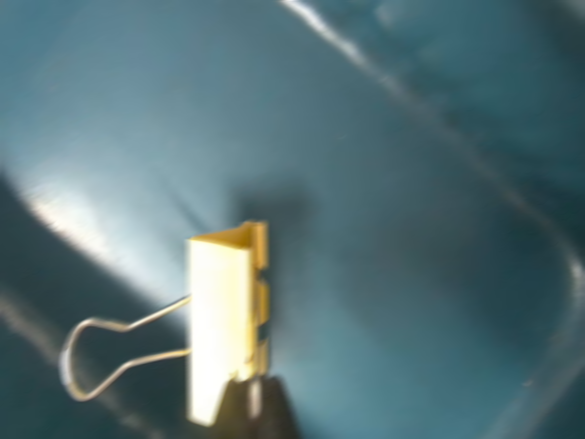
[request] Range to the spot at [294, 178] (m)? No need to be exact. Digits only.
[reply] 0.13
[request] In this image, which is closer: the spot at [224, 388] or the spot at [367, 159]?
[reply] spot at [224, 388]
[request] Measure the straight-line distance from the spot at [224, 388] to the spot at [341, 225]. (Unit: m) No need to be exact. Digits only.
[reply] 0.06
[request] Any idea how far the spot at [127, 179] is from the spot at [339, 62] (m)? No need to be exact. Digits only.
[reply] 0.07
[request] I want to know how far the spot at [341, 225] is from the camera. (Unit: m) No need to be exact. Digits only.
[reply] 0.14
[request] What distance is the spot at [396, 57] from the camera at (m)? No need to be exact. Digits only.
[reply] 0.12
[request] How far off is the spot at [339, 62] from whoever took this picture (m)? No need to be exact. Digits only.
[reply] 0.12
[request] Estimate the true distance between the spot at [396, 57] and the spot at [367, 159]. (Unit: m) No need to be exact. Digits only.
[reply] 0.03
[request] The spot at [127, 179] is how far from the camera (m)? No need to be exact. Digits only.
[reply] 0.13
